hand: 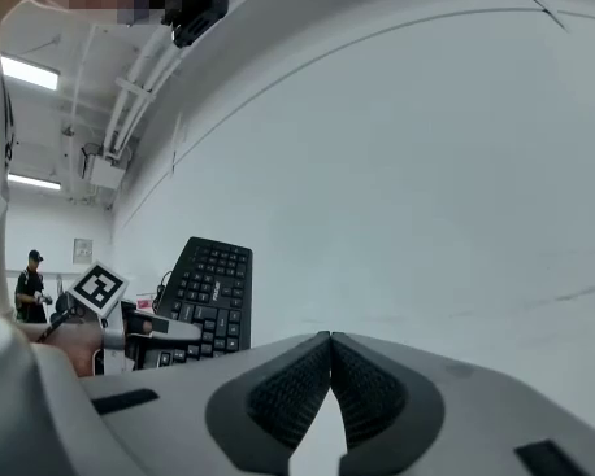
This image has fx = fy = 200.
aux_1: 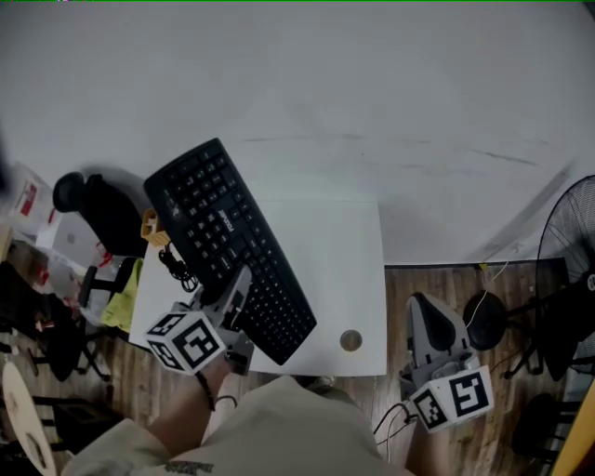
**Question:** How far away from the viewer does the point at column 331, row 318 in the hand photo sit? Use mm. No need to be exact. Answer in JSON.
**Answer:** {"answer_mm": 556}

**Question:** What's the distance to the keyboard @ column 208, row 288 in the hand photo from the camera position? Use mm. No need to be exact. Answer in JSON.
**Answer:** {"answer_mm": 358}

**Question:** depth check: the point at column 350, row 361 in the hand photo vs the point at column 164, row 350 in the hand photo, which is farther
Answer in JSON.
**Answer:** {"answer": "point at column 164, row 350 in the hand photo"}

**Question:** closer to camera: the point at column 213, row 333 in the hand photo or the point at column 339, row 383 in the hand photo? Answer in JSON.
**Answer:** {"answer": "point at column 339, row 383 in the hand photo"}

